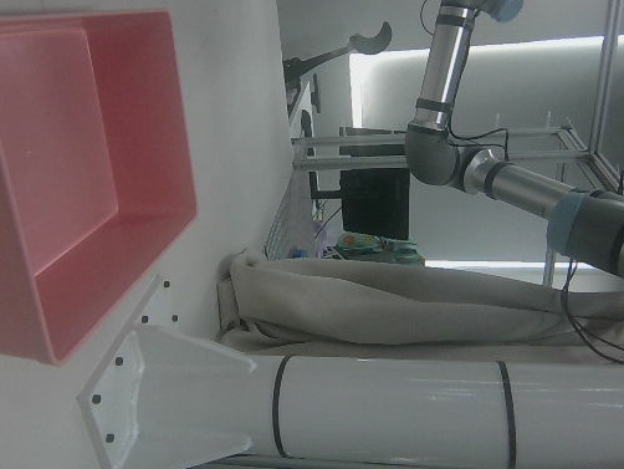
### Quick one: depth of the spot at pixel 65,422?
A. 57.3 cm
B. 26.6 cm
A. 57.3 cm

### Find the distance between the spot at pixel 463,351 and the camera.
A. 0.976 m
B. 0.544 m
A. 0.976 m

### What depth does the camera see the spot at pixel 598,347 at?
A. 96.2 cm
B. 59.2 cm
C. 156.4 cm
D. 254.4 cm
A. 96.2 cm

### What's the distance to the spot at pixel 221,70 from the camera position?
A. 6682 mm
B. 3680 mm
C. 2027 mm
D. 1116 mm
D. 1116 mm

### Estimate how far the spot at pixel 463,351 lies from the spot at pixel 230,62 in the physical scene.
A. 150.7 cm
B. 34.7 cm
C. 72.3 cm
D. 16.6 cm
C. 72.3 cm

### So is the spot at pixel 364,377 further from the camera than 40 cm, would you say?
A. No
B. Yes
B. Yes

